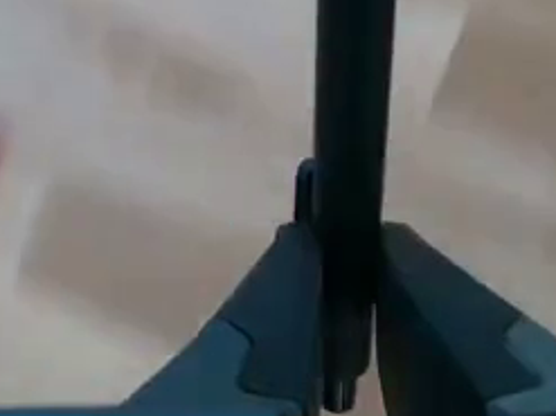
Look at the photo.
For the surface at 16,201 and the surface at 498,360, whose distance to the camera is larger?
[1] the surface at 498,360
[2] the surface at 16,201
[2] the surface at 16,201
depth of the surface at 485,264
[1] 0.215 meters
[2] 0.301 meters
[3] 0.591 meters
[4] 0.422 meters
[1] 0.215 meters
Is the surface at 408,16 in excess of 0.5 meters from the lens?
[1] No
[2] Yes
[1] No
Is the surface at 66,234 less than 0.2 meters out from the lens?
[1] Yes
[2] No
[2] No
